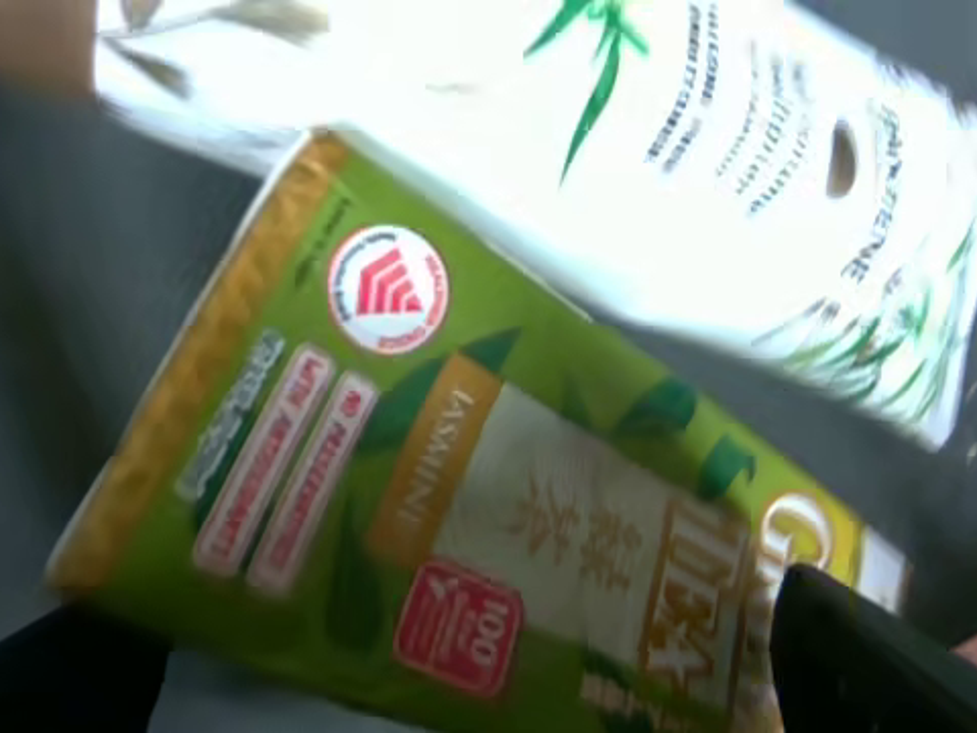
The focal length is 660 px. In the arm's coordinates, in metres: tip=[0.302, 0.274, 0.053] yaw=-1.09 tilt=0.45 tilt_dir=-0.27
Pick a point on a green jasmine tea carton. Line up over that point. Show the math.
Green jasmine tea carton: at (416, 448)
Going straight down, the gripper lands at: (455, 602)
Gap right in the picture ≈ -0.008 m
Gap up in the picture ≈ 0.027 m
Picture right, in the arm's axes = (cos(yaw), sin(yaw)) = (cos(-1.09), sin(-1.09)) = (0.462, -0.887)
Picture up, in the arm's axes = (-sin(yaw), cos(yaw)) = (0.887, 0.462)
Move = gap right × picture right + gap up × picture up = -0.008 × (0.462, -0.887) + 0.027 × (0.887, 0.462) = (0.020, 0.020) m
Target = tip + move = (0.302, 0.274) + (0.020, 0.020) = (0.322, 0.294) m
Distance to move = √(0.020² + 0.020²) = 0.028 m
Lined up before moving (within 0.02 m)? 0.028 ≥ 0.02, so no
